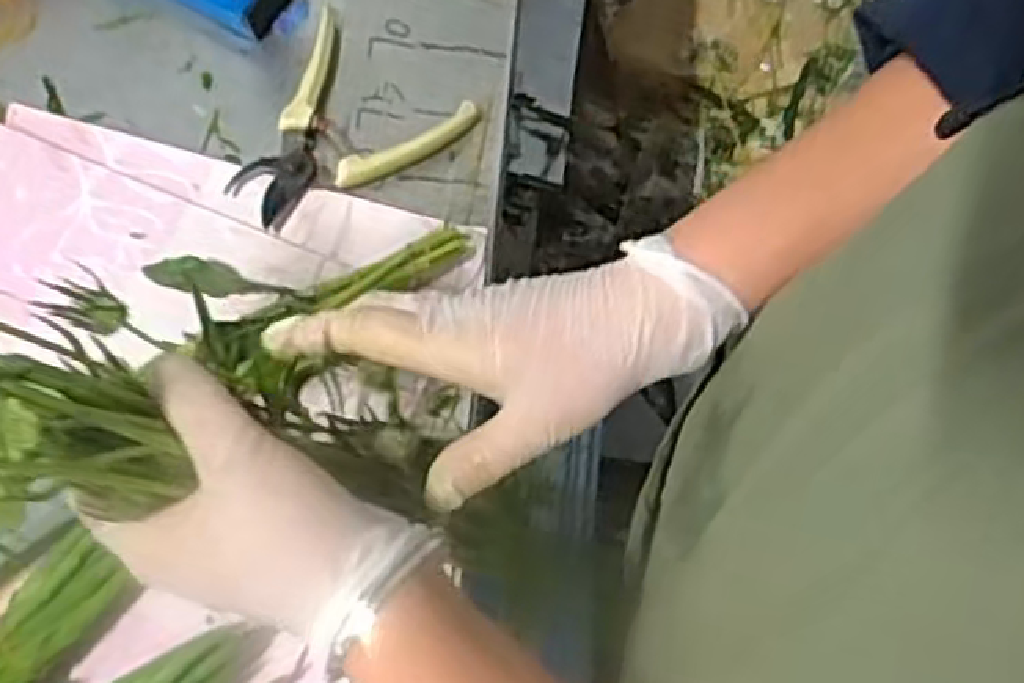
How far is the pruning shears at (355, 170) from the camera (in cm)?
70.0
